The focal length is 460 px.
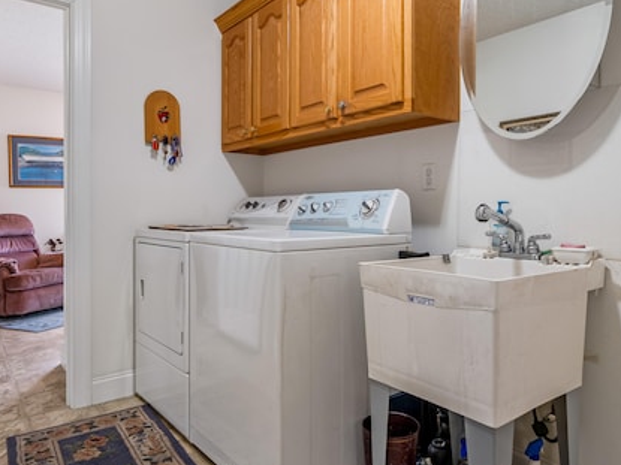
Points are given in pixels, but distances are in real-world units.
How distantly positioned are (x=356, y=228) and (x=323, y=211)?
0.28m

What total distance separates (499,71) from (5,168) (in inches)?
216

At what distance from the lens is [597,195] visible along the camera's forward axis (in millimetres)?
1408

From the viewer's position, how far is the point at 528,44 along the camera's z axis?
1552mm

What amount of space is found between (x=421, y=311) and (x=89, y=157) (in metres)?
1.86

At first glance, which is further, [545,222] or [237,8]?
[237,8]

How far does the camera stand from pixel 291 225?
230 centimetres

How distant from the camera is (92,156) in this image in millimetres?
2308

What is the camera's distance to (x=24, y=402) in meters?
2.35

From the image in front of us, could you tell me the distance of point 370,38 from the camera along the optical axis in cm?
171

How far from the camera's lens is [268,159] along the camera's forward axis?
2.95m

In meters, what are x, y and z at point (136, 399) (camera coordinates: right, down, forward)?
(-0.89, 0.86, 2.43)

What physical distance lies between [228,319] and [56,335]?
8.58 ft

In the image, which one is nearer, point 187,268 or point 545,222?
point 545,222

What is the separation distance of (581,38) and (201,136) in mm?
1979

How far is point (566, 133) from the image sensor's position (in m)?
1.47

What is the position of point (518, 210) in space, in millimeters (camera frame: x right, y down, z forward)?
(746, -82, 1615)

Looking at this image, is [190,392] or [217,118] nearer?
[190,392]

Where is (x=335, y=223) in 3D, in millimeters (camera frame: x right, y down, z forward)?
(114, -43, 2014)

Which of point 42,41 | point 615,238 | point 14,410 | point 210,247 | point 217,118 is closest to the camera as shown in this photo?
point 615,238

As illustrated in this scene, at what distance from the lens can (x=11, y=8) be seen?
3156 millimetres

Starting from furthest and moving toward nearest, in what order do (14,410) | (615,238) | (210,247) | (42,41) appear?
1. (42,41)
2. (14,410)
3. (210,247)
4. (615,238)

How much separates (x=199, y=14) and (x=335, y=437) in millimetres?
2356
